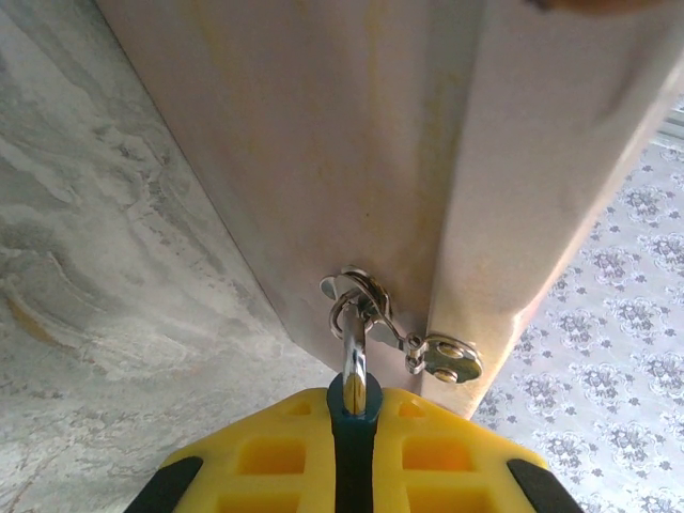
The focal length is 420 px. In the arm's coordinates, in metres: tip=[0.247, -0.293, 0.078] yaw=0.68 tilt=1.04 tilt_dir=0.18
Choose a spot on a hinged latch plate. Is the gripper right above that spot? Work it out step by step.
Hinged latch plate: at (449, 360)
Spot straight below the gripper: (162, 285)
Offset right in the image ≈ 0.014 m
Offset up in the image ≈ 0.017 m (measured parallel to the ground, though from here the point appears below the landing spot)
Image right, in the arm's axes = (cos(yaw), sin(yaw)) = (cos(0.68), sin(0.68)) = (0.778, 0.629)
Image up, in the arm's axes = (-sin(yaw), cos(yaw)) = (-0.629, 0.778)
Move = offset right × image right + offset up × image up = 0.014 × (0.778, 0.629) + 0.017 × (-0.629, 0.778) = (0.000, 0.022) m
New position = tip + move = (0.247, -0.293) + (0.000, 0.022) = (0.247, -0.271) m
Length of the move = √(0.000² + 0.022²) = 0.022 m
Lined up (within 0.02 m)? 0.022 ≥ 0.02, so no
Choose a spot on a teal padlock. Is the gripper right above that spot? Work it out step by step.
Teal padlock: at (355, 442)
Spot straight below the gripper: (162, 285)
Offset right in the image ≈ -0.009 m (measured parallel to the ground, though from here the point appears right of the landing spot)
Offset up in the image ≈ 0.016 m (measured parallel to the ground, though from here the point appears below the landing spot)
Image right, in the arm's axes = (cos(yaw), sin(yaw)) = (cos(0.68), sin(0.68)) = (0.778, 0.629)
Image up, in the arm's axes = (-sin(yaw), cos(yaw)) = (-0.629, 0.778)
Move = offset right × image right + offset up × image up = -0.009 × (0.778, 0.629) + 0.016 × (-0.629, 0.778) = (-0.017, 0.007) m
New position = tip + move = (0.247, -0.293) + (-0.017, 0.007) = (0.230, -0.286) m
Length of the move = √((-0.017)² + 0.007²) = 0.018 m
Lined up (within 0.02 m)? 0.018 < 0.02, so yes
